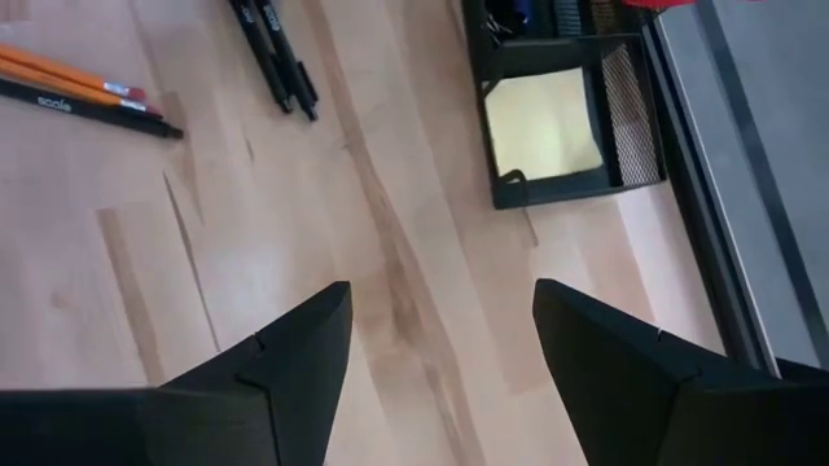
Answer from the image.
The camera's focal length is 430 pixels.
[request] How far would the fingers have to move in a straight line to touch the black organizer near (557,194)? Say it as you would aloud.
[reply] Twenty-two centimetres.
